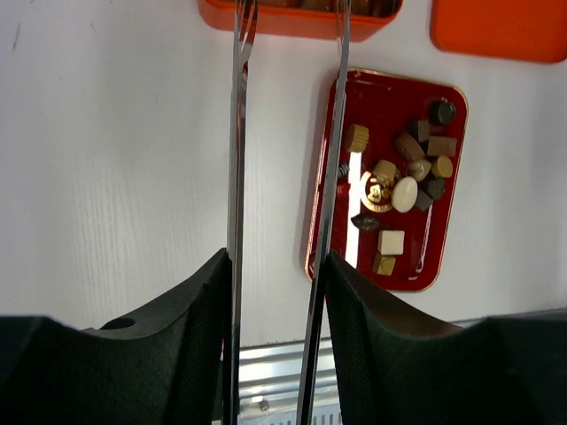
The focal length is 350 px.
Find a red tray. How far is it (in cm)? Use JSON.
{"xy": [383, 101], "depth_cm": 38.1}
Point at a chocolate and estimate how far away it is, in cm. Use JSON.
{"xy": [408, 146], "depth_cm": 37.4}
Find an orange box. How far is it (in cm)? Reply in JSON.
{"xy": [278, 21], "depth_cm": 31.0}
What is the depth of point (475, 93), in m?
0.404
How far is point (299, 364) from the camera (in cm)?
42.0
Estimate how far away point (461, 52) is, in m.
0.388
